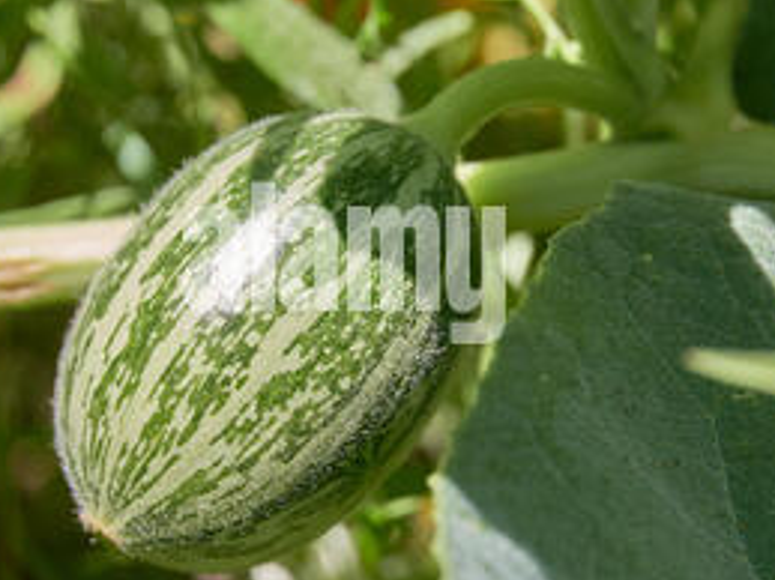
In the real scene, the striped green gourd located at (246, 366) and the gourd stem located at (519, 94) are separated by 83 millimetres, point to point.
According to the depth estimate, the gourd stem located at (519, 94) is 563 millimetres from the camera.
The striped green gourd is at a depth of 523 millimetres.
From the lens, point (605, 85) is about 576 millimetres away.
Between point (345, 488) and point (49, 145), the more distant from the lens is point (49, 145).
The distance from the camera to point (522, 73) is 561 millimetres.
